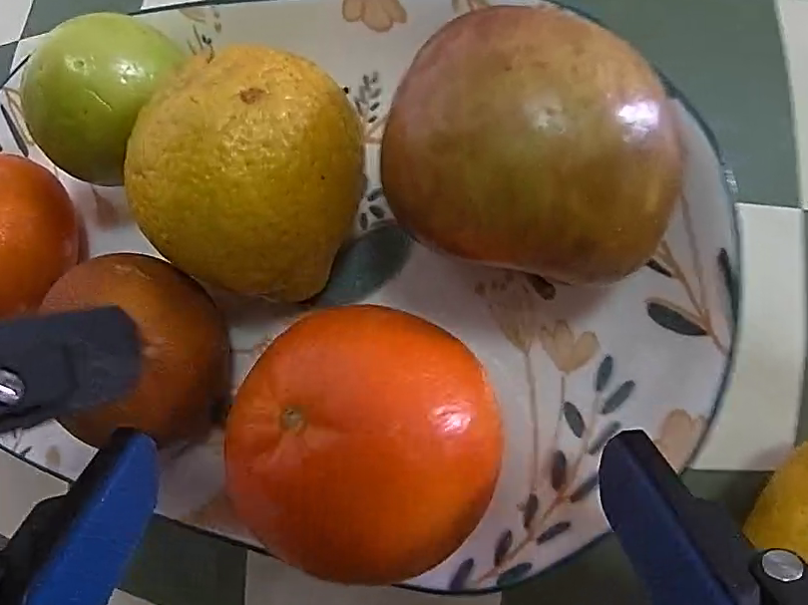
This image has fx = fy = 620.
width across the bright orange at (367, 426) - 0.06 m.
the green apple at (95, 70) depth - 0.15 m.
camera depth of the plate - 0.15 m.
